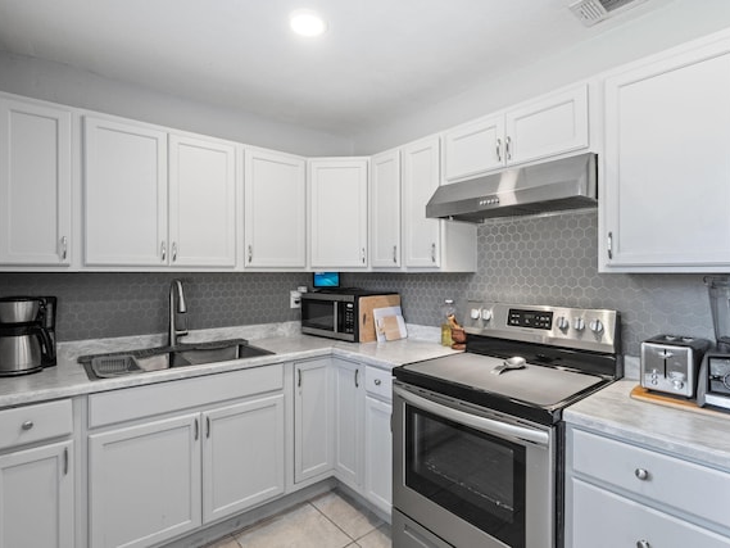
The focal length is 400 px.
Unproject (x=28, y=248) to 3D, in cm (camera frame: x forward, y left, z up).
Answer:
(190, 154, 12)

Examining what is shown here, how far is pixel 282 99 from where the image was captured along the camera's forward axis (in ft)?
8.72

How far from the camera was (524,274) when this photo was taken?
7.32ft

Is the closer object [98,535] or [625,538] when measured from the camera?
[625,538]

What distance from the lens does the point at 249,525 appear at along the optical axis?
2251 millimetres

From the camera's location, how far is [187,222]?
235cm

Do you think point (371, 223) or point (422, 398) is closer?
point (422, 398)

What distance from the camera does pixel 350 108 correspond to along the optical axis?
2826 millimetres

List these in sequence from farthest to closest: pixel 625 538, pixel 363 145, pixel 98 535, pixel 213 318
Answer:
pixel 363 145 → pixel 213 318 → pixel 98 535 → pixel 625 538

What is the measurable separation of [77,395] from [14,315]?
19.7 inches

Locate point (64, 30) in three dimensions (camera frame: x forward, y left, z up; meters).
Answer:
(1.92, 1.39, 1.13)

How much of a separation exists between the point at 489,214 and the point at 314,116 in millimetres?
1523

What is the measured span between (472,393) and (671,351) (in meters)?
0.74

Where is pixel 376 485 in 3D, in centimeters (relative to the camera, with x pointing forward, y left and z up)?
(221, -7, -116)

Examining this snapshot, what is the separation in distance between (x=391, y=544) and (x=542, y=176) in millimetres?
1911

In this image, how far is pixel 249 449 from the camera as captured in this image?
219cm

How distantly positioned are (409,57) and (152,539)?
8.80 feet

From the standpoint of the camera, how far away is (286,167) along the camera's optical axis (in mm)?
2752

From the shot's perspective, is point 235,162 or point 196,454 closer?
point 196,454

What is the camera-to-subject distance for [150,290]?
8.20ft

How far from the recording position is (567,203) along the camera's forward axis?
1.86 meters

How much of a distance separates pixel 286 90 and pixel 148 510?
2374 millimetres

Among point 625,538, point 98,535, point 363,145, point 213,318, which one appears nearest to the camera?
point 625,538
